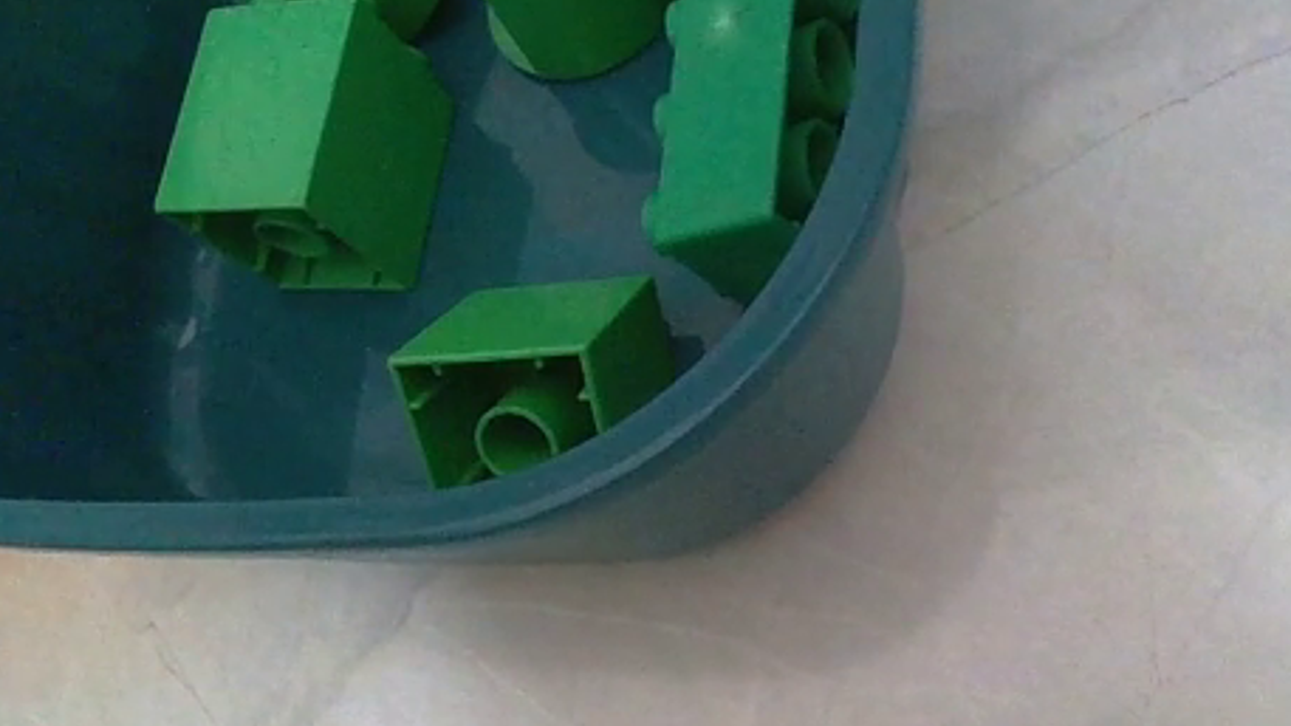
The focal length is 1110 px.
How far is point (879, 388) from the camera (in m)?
0.17
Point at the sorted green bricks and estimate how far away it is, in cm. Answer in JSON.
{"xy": [320, 128], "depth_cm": 17.3}
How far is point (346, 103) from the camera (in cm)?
17.7
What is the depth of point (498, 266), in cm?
19.4
